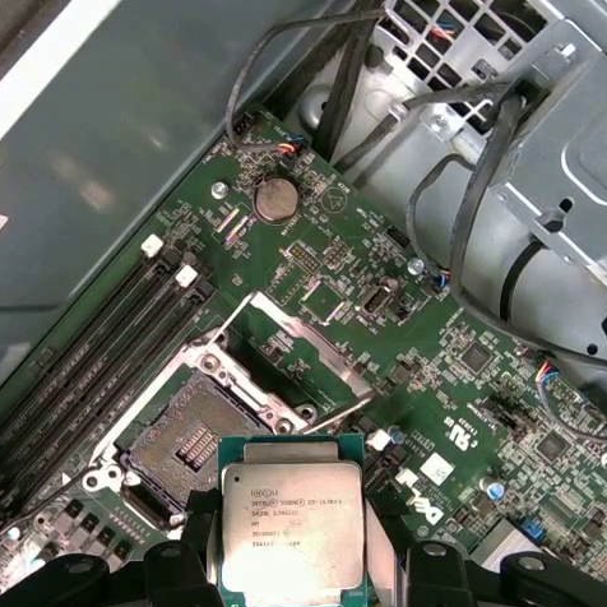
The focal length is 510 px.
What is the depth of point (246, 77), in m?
0.212
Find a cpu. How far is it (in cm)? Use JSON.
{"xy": [291, 533], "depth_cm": 14.5}
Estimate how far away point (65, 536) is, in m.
0.241
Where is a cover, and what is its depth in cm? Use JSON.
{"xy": [295, 348], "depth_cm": 24.3}
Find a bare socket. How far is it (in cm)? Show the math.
Location: (189, 440)
Edges: (150, 488), (234, 400)
Size in the image = sqrt((234 - 150)^2 + (488 - 400)^2) = 122 px
Physical size: about 5.9 cm
Depth = focal length * physical size / size in the image = 510 * 5.9 / 122 = 24.7 cm
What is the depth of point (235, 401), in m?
0.240
